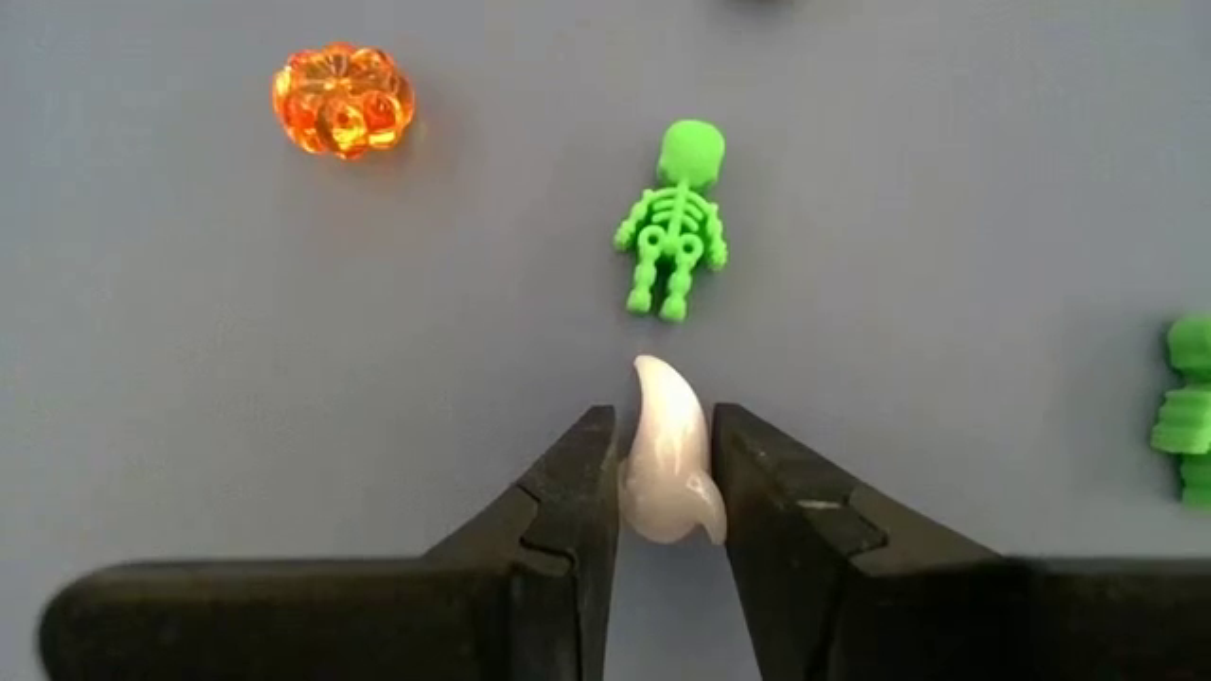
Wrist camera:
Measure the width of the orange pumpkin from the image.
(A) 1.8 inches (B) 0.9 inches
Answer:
(B) 0.9 inches
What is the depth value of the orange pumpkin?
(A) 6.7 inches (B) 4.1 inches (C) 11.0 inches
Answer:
(B) 4.1 inches
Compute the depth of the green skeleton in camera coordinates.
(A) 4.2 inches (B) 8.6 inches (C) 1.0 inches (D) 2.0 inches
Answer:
(A) 4.2 inches
